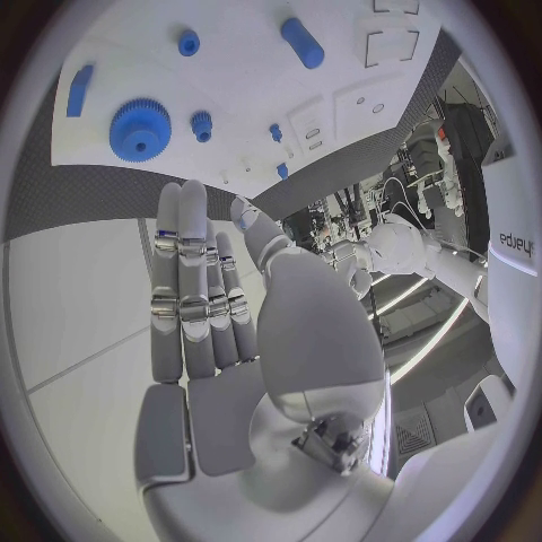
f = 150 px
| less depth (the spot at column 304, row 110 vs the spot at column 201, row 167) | The spot at column 304, row 110. |
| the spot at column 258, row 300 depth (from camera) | 1.268 m. |
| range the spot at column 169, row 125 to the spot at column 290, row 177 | 0.306 m. |
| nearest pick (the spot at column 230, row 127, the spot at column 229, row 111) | The spot at column 229, row 111. |
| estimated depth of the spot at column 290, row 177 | 0.357 m. |
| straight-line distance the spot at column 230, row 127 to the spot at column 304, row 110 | 0.097 m. |
